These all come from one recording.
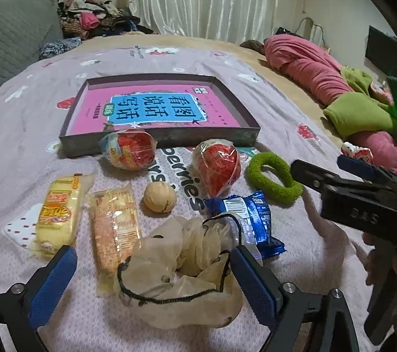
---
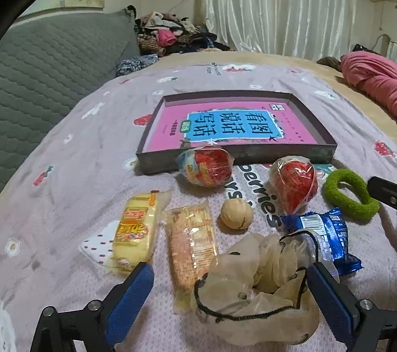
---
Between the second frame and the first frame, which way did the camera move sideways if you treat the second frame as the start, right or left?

right

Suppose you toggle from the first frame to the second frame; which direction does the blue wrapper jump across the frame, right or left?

right

